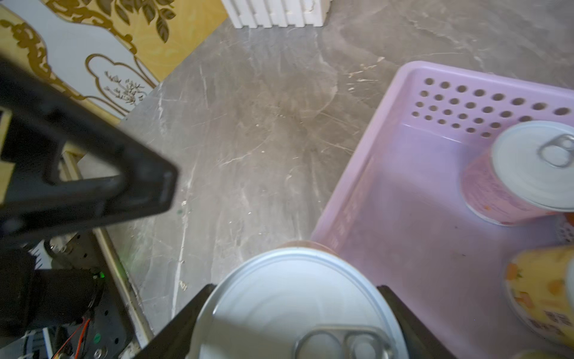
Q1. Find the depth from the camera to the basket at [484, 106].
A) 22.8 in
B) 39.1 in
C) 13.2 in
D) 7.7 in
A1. D) 7.7 in

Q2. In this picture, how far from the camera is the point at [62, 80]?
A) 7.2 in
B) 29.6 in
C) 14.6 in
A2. C) 14.6 in

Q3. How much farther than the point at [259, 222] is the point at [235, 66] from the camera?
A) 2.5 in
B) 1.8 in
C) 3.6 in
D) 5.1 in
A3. D) 5.1 in

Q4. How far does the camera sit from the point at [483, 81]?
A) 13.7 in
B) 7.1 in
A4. B) 7.1 in

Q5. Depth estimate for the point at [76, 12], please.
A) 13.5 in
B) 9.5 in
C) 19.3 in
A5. A) 13.5 in

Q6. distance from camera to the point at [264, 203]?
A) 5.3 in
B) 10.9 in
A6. B) 10.9 in

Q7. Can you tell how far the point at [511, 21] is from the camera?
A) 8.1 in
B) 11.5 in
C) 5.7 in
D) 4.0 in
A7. B) 11.5 in

